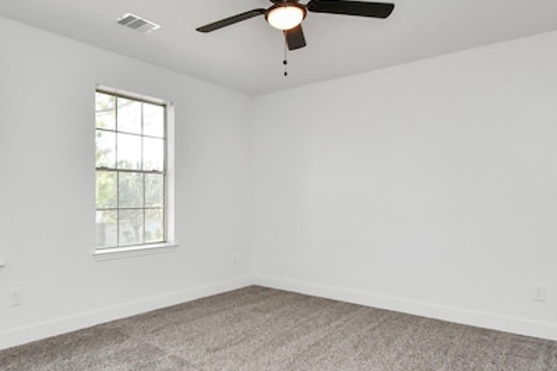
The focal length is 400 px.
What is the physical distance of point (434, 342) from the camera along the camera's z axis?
3.45 meters

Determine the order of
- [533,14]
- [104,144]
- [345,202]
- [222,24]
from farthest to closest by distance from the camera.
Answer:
[345,202] → [104,144] → [533,14] → [222,24]

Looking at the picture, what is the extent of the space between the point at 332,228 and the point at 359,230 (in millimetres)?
347

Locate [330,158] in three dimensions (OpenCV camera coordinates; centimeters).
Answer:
(62, -33, 497)

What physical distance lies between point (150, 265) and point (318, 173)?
2315 mm

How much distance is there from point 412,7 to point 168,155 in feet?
9.44

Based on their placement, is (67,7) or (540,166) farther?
(540,166)

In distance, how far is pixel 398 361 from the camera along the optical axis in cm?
302

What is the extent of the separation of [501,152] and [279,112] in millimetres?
2646

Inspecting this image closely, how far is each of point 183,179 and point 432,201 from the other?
2750 millimetres

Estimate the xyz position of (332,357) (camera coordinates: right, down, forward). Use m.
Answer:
(0.41, 1.33, 3.06)

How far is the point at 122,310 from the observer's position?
3.87 m

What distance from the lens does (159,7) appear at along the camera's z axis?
118 inches

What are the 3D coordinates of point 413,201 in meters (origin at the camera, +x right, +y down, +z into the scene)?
(1.43, 0.18, 4.37)

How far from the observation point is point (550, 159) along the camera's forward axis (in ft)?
12.1

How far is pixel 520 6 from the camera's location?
3.17 metres

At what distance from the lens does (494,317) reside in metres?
3.86

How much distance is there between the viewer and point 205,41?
3.64 meters

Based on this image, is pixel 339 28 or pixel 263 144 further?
pixel 263 144

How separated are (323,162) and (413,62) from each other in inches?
58.9

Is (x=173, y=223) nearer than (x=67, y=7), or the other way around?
(x=67, y=7)

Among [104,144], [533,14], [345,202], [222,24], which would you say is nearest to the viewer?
[222,24]

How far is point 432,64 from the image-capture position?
4262 millimetres
